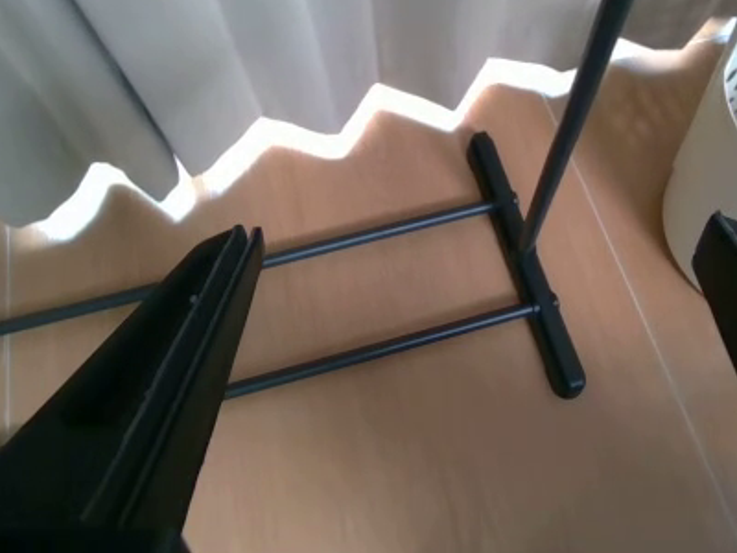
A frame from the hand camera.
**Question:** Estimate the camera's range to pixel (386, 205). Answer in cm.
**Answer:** approximately 91.6 centimeters

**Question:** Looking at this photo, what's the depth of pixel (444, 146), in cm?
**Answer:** approximately 95.0 centimeters

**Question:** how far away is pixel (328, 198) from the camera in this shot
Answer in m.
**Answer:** approximately 0.929 meters

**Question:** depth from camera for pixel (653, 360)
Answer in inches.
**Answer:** approximately 30.5 inches

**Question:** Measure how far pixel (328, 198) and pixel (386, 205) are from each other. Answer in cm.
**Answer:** approximately 8.8 centimeters

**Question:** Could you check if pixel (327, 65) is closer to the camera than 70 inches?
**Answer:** yes

